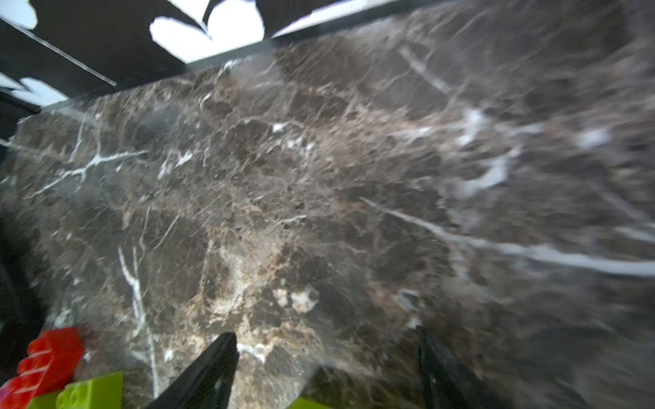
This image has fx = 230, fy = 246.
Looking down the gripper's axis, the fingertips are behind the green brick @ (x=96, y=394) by 23 millimeters.
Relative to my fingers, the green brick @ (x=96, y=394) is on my left.
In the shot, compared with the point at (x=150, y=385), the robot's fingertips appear higher.
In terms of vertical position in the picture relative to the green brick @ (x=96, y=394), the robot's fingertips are further up.
